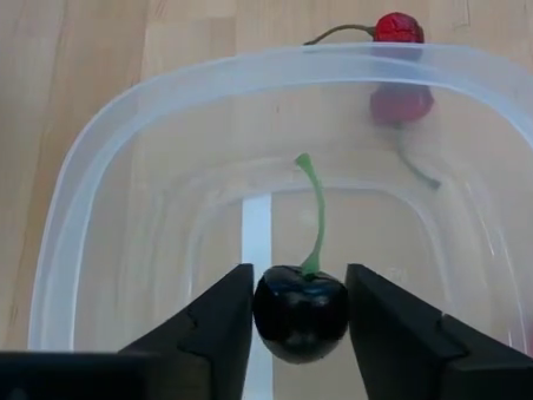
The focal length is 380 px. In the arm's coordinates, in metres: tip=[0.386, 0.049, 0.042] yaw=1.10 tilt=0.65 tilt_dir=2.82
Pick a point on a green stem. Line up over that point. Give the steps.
Green stem: at (321, 218)
Where the gripper would land: (301, 283)
Gap right in the image: about 0.007 m
Gap up in the image: about 0.030 m
Image right, in the arm's axes = (cos(yaw), sin(yaw)) = (cos(1.10), sin(1.10)) = (0.454, 0.891)
Image up, in the arm's axes = (-sin(yaw), cos(yaw)) = (-0.891, 0.454)
Move = gap right * image right + gap up * image up = 0.007 * (0.454, 0.891) + 0.030 * (-0.891, 0.454) = (-0.024, 0.020) m
Target = tip + move = (0.386, 0.049) + (-0.024, 0.020) = (0.362, 0.069) m
Length of the move = sqrt((-0.024)^2 + 0.020^2) = 0.031 m
Lined up before the move (within 0.02 m)? 0.031 >= 0.02, so no
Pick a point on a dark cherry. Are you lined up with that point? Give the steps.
Dark cherry: at (300, 313)
Where the gripper would land: (301, 283)
Gap right in the image: about 0.000 m
Gap up in the image: about -0.009 m
Image right, in the arm's axes = (cos(yaw), sin(yaw)) = (cos(1.10), sin(1.10)) = (0.454, 0.891)
Image up, in the arm's axes = (-sin(yaw), cos(yaw)) = (-0.891, 0.454)
Move = gap right * image right + gap up * image up = 0.000 * (0.454, 0.891) + (-0.009) * (-0.891, 0.454) = (0.008, -0.004) m
Target = tip + move = (0.386, 0.049) + (0.008, -0.004) = (0.394, 0.045) m
Length of the move = sqrt(0.008^2 + (-0.004)^2) = 0.009 m
Lined up (within 0.02 m)? 0.009 < 0.02, so yes
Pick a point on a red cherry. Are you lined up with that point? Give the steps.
Red cherry: at (397, 27)
Where the gripper would land: (301, 283)
Gap right in the image: about 0.045 m
Gap up in the image: about 0.115 m
Image right, in the arm's axes = (cos(yaw), sin(yaw)) = (cos(1.10), sin(1.10)) = (0.454, 0.891)
Image up, in the arm's axes = (-sin(yaw), cos(yaw)) = (-0.891, 0.454)
Move = gap right * image right + gap up * image up = 0.045 * (0.454, 0.891) + 0.115 * (-0.891, 0.454) = (-0.082, 0.092) m
Target = tip + move = (0.386, 0.049) + (-0.082, 0.092) = (0.304, 0.141) m
Length of the move = sqrt((-0.082)^2 + 0.092^2) = 0.123 m
Lined up (within 0.02 m)? 0.123 >= 0.02, so no
